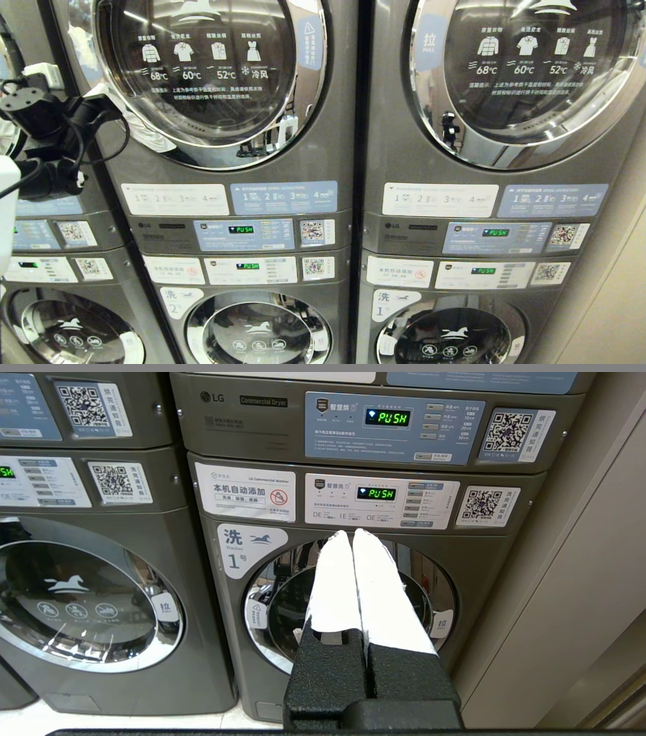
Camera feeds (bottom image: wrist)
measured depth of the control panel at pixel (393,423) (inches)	20.6
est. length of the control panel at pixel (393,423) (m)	0.276
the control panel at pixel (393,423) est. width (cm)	10.1
